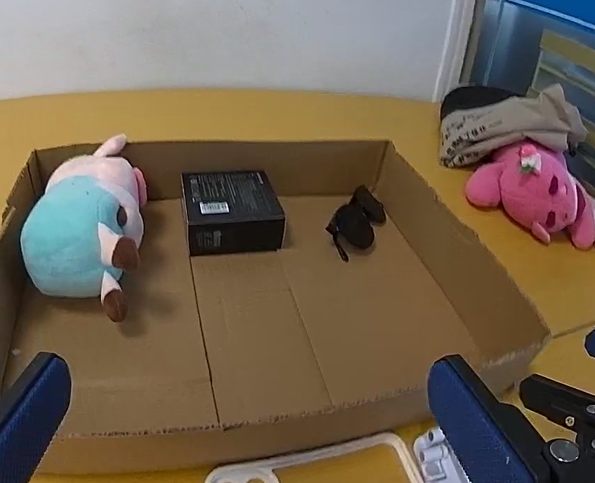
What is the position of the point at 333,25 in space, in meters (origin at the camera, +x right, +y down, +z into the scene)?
(0.093, -0.499, 0.912)

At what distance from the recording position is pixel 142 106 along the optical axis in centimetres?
78.0

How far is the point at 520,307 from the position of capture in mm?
335

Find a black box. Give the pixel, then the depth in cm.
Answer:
(230, 209), 42.7 cm

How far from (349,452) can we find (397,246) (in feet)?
0.88

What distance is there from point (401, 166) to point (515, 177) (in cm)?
20.4

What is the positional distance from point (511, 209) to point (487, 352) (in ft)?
0.98

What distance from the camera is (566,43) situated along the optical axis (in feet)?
2.57

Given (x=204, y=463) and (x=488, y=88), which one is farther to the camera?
(x=488, y=88)

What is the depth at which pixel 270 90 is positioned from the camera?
961 millimetres

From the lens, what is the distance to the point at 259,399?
307mm

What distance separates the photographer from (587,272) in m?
0.53

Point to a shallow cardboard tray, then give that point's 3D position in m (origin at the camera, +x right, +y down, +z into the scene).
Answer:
(461,234), at (0.166, -0.006, 0.412)

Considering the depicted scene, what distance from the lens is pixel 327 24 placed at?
2.978 ft

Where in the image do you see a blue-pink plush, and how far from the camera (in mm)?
(80, 230), 300 mm

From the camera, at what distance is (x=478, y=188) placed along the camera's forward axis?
0.62 m

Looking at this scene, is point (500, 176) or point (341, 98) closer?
point (500, 176)

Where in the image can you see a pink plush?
(529, 196)

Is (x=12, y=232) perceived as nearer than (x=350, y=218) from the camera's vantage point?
Yes

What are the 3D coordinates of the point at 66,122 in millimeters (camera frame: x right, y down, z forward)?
(-415, -216, 679)

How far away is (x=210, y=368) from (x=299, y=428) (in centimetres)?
11.3

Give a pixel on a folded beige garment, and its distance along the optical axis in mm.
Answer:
[508, 126], 656 mm
